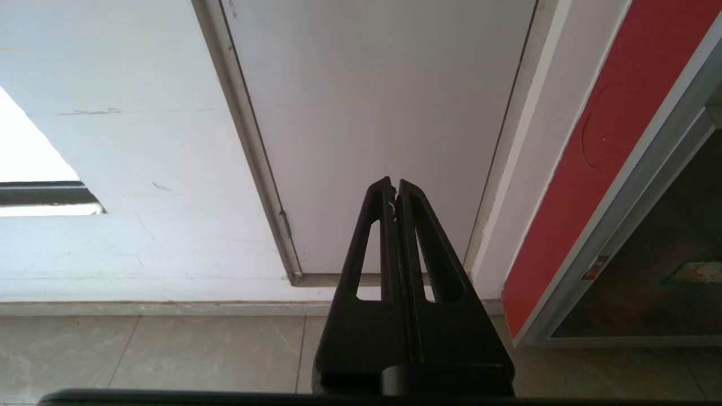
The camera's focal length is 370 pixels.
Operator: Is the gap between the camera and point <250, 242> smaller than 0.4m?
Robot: no
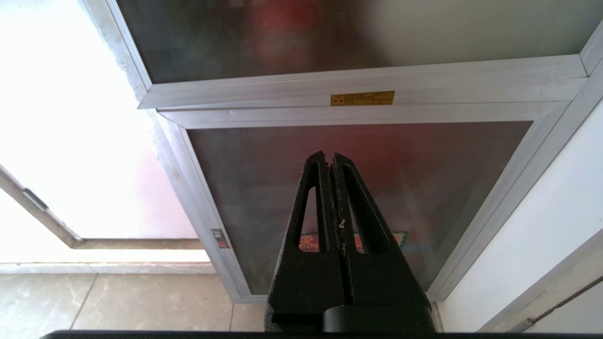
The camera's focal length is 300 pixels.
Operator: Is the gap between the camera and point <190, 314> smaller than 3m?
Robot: yes
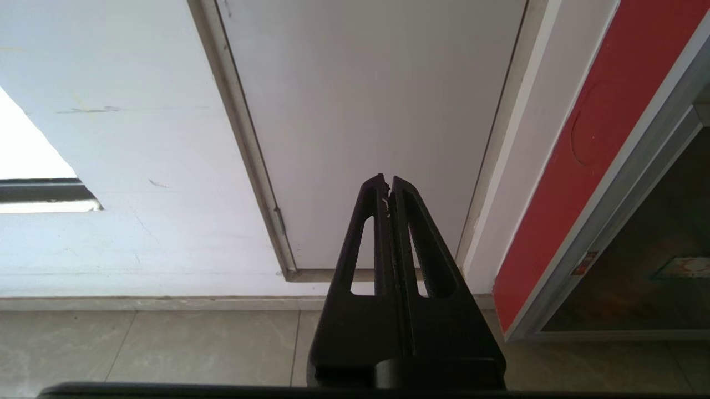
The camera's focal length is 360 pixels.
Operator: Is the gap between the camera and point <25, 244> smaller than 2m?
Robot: yes
